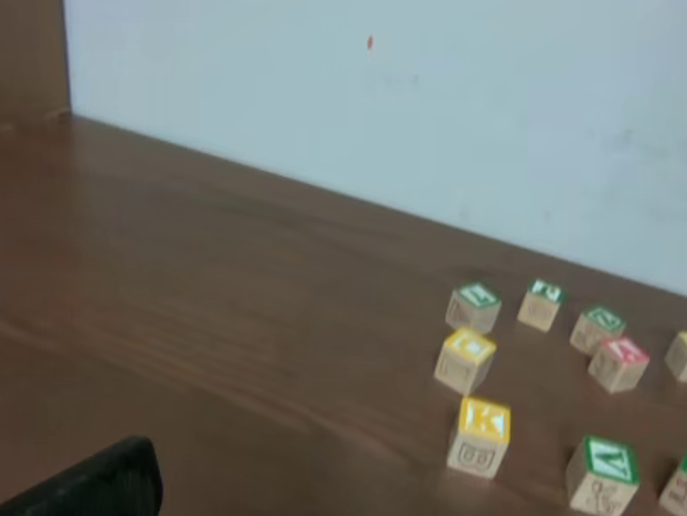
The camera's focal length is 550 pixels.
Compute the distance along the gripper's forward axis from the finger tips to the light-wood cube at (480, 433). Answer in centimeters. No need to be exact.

Around 17 centimeters forward.

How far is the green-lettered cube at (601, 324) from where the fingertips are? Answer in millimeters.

I estimate 389 millimeters.

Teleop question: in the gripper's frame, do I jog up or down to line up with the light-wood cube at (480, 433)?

To aim directly at the light-wood cube at (480, 433), the end effector must shift, in its own frame, down.

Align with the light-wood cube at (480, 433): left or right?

Right!

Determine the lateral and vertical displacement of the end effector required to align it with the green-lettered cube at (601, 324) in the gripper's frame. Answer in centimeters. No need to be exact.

It's 15 centimeters right and 17 centimeters down in the gripper's frame.

